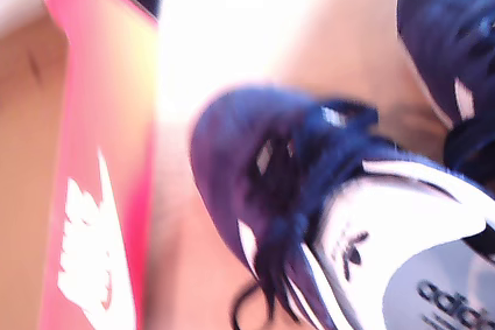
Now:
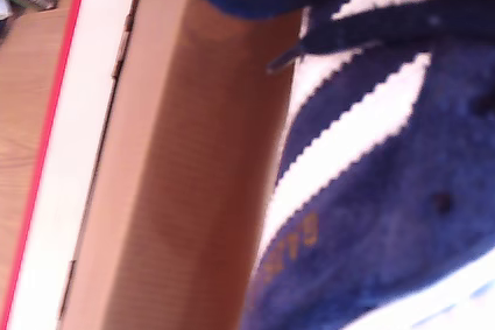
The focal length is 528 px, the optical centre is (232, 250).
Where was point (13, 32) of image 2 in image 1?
out of view
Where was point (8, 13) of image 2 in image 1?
out of view
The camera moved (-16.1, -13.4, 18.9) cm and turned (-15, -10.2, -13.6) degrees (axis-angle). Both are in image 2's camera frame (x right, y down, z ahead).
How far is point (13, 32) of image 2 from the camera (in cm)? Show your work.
Same point in image 1: out of view, so can't triangulate
Estimated depth ≈ 53.2 cm
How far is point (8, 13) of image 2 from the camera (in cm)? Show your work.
Same point in image 1: out of view, so can't triangulate
Estimated depth ≈ 51.3 cm
